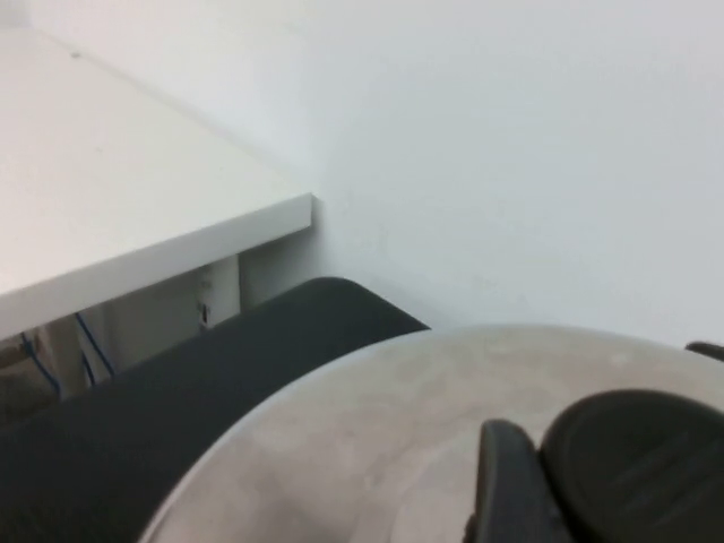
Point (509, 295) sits 47.9 cm from the camera.
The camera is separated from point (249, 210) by 57.3 cm.
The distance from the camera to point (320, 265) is 63.3 cm.
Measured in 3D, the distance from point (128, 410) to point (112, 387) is 2.3 cm.
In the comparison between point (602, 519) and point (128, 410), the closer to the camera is point (602, 519).
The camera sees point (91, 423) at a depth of 40.0 cm.
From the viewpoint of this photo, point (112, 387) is 42.6 cm away.
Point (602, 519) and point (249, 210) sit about 50.6 cm from each other.
